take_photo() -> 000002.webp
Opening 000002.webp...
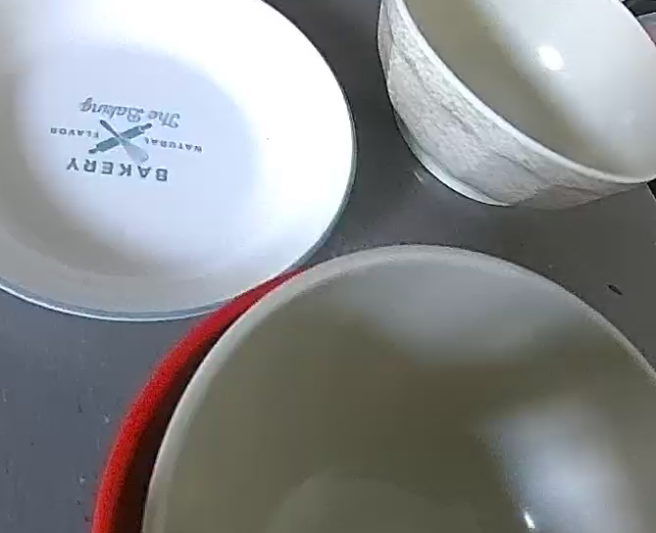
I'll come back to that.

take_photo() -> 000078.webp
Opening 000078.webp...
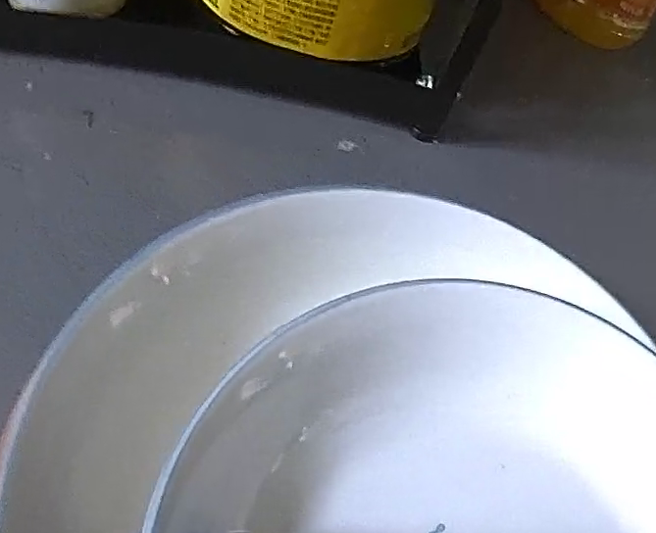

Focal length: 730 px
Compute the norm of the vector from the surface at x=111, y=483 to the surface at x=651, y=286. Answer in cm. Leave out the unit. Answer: 24.4
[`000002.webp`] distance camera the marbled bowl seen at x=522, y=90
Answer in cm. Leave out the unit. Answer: 36.9
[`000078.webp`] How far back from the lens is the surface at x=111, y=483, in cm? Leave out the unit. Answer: 14.5
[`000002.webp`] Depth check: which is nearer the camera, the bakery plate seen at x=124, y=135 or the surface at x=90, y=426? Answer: surface at x=90, y=426
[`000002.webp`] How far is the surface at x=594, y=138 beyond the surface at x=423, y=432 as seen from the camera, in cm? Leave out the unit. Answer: 14.5
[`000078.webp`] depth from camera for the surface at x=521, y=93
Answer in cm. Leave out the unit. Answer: 34.0
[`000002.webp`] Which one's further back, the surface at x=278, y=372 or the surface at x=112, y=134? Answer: surface at x=112, y=134
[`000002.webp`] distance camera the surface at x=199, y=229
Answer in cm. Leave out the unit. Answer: 26.8
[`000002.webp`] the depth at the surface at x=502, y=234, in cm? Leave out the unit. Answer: 32.9
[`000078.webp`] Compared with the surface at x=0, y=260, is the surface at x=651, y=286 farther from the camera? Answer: yep
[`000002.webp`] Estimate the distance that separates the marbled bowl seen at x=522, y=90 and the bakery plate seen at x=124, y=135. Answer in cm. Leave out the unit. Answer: 20.9
